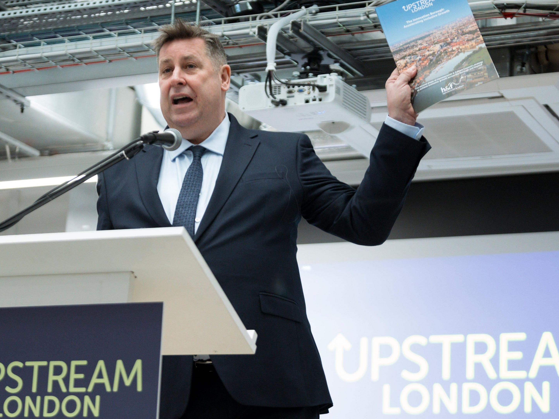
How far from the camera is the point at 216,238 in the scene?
1497 mm

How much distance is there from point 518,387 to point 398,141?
356cm

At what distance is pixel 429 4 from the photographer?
166cm

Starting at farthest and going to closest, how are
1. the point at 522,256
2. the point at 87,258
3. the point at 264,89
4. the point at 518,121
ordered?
the point at 522,256 > the point at 518,121 > the point at 264,89 > the point at 87,258

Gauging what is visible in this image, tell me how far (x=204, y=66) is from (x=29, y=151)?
13.6 feet

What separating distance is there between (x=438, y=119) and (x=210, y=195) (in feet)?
8.93

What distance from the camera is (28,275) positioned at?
1.20 meters

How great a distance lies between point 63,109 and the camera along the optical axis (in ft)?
17.7

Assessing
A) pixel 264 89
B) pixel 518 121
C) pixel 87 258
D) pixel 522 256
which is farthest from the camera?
pixel 522 256

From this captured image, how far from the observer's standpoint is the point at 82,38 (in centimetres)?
427

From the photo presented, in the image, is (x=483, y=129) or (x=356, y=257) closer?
(x=483, y=129)

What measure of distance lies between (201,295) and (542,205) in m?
4.32

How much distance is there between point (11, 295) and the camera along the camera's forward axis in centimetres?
120

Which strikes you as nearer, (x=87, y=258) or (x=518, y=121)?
(x=87, y=258)

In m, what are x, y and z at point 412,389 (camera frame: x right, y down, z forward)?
(0.79, 1.08, 4.82)

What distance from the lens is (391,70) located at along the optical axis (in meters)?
4.09

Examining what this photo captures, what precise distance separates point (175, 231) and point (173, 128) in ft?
2.42

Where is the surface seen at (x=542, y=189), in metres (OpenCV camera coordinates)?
(1.66, -0.13, 5.10)

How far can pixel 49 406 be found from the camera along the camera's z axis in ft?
3.67

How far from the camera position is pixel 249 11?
12.3 ft

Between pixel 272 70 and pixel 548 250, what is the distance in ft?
7.92

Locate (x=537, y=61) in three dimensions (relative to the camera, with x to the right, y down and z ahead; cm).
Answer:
(128, -74, 404)

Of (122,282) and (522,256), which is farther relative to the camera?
(522,256)
